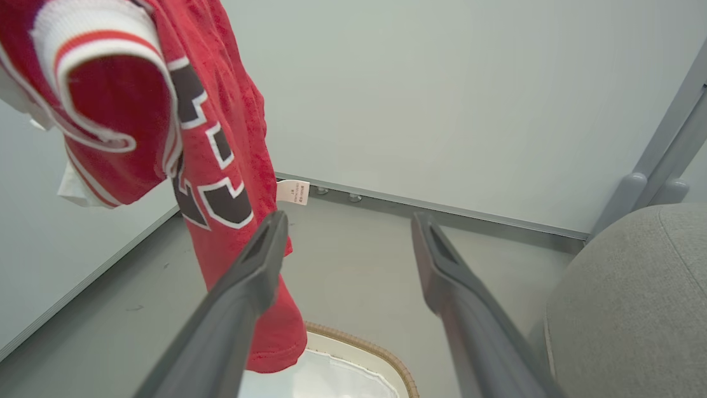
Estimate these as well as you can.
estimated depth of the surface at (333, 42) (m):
0.596
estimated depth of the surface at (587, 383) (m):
0.325
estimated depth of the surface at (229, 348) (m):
0.065
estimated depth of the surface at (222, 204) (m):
0.145
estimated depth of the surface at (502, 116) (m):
0.581
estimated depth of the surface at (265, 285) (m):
0.085
